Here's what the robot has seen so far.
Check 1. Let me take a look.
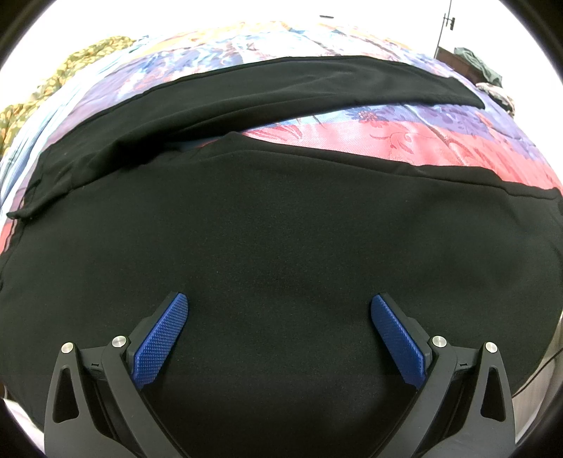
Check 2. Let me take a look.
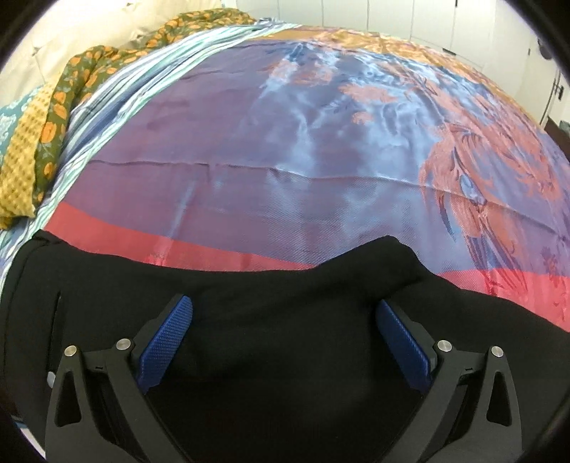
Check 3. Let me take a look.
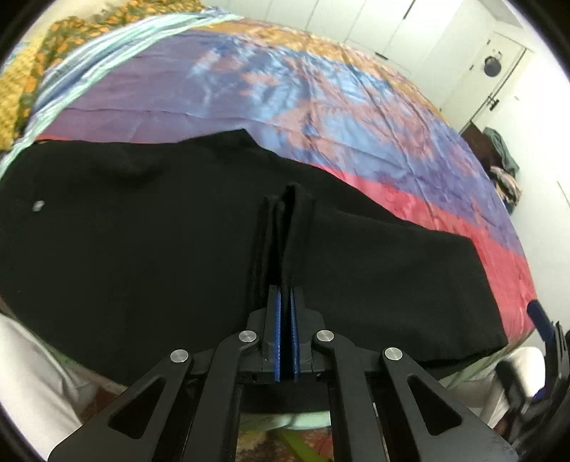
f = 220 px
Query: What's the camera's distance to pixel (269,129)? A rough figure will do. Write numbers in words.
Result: eleven inches
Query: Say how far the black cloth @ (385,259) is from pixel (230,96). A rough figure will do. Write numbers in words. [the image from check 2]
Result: ten inches
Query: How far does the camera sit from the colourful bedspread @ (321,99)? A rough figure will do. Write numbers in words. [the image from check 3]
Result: fifteen inches
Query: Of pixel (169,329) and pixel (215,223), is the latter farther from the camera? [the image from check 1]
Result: yes
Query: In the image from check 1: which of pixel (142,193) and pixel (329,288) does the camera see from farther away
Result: pixel (142,193)
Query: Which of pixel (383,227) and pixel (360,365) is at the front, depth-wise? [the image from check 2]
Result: pixel (360,365)
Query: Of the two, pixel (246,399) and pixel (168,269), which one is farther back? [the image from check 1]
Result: pixel (168,269)
